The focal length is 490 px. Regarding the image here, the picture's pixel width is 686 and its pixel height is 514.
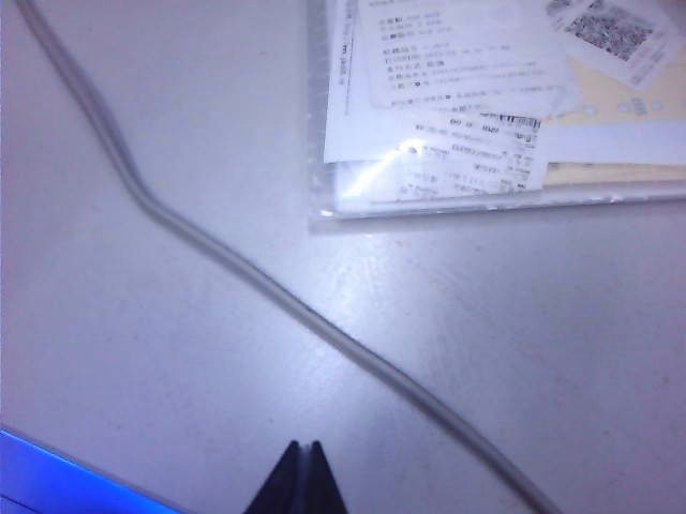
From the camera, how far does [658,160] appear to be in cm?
17.5

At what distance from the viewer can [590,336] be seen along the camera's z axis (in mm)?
151

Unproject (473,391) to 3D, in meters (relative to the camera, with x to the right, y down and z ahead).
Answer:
(0.036, 0.040, 0.142)

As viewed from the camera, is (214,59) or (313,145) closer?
(313,145)

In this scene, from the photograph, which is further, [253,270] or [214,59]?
[214,59]

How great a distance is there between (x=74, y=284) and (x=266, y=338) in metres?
0.066

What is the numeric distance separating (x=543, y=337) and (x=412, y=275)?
44 millimetres

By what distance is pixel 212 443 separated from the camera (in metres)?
0.134

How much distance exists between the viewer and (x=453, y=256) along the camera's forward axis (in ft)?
0.540

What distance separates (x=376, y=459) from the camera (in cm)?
13.2

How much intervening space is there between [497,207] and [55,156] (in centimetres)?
16.5

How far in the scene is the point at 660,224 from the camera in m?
0.171

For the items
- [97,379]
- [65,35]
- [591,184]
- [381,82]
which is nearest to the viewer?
[97,379]

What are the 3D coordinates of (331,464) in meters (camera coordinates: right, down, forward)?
(-0.005, 0.056, 0.132)

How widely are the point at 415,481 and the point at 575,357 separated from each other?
0.061 meters

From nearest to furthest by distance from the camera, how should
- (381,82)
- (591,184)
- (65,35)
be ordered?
1. (591,184)
2. (381,82)
3. (65,35)

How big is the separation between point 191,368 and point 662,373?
140 mm

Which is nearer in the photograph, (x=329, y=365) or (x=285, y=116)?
(x=329, y=365)

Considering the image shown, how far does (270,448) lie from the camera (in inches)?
5.25

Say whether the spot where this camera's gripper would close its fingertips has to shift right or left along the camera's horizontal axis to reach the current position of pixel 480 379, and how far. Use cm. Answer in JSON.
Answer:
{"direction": "right", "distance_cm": 4.8}

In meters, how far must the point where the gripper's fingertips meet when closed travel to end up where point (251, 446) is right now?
0.044

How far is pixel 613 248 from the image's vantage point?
0.545 ft

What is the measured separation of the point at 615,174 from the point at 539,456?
0.335 feet

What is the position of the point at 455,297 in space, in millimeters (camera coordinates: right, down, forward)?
(34, 13, 157)

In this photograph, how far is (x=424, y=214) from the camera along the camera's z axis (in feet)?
0.566

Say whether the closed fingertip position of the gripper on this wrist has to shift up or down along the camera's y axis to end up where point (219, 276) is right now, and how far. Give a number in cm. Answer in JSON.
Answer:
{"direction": "up", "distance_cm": 3.0}

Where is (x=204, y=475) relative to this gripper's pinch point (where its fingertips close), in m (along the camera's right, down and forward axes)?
(-0.029, 0.021, 0.034)
